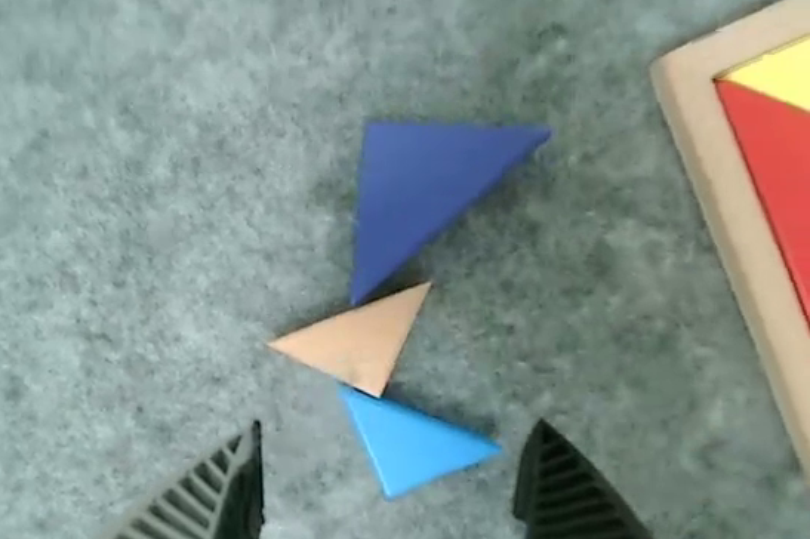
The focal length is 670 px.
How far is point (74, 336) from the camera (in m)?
0.19
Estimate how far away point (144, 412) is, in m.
0.19
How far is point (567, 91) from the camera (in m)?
0.17
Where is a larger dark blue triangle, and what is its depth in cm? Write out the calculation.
Location: (418, 184)
Endpoints: (369, 124), (453, 220)
Span in pixels = √((453 − 369)² + (220 − 124)²) = 128 px
True span ≈ 3.3 cm
Depth = focal length × true span ÷ span in pixels = 670 × 3.3 ÷ 128 = 17.3 cm
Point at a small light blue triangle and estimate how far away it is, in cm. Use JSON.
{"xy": [409, 443], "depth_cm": 17.8}
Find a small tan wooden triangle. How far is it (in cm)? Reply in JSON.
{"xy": [362, 341], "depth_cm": 17.9}
